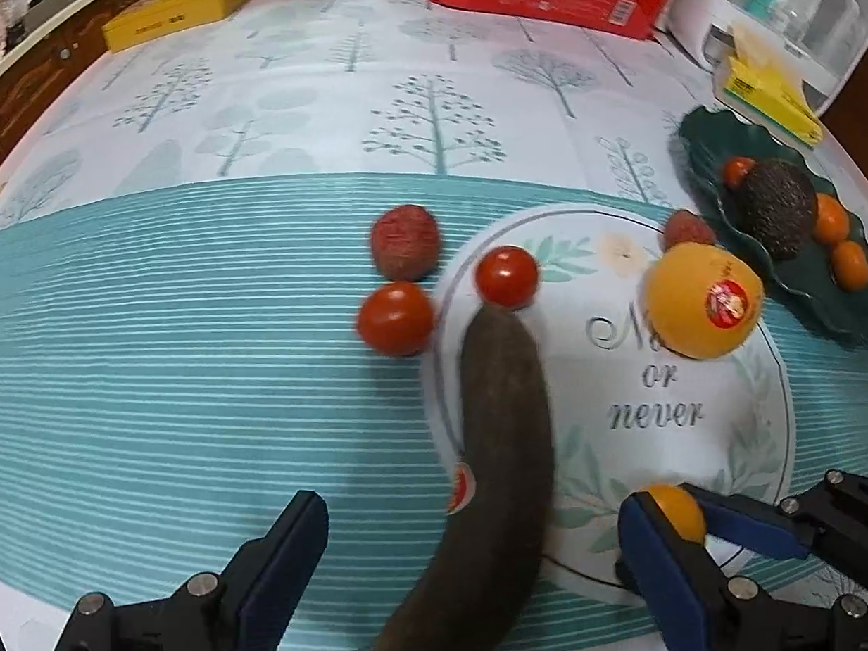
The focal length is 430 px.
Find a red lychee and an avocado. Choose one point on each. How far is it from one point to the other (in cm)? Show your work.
Red lychee: at (403, 241), depth: about 16.2 cm
Avocado: at (781, 206), depth: about 19.4 cm
Difference across the image: about 22.0 cm
Depth difference = 19.4 - 16.2 = 3.2 cm
Distance = sqrt(difference across the image^2 + depth difference^2) = sqrt(22.0^2 + 3.2^2) = 22.2 cm
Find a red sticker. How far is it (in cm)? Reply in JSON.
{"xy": [730, 304], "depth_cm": 14.8}
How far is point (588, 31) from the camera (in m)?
0.365
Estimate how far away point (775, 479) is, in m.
0.172
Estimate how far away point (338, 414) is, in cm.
15.5
